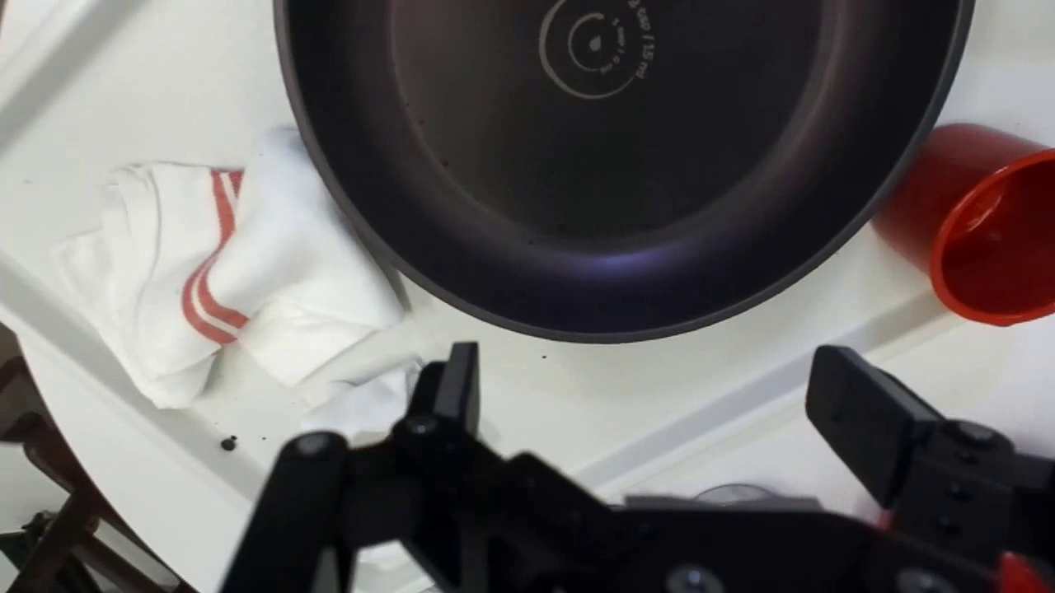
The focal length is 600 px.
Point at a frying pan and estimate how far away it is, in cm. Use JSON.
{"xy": [606, 161], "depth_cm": 35.6}
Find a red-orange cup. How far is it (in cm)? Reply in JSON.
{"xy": [994, 249], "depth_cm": 34.8}
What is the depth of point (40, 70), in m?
0.35
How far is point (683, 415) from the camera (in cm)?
45.4
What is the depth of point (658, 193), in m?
0.36
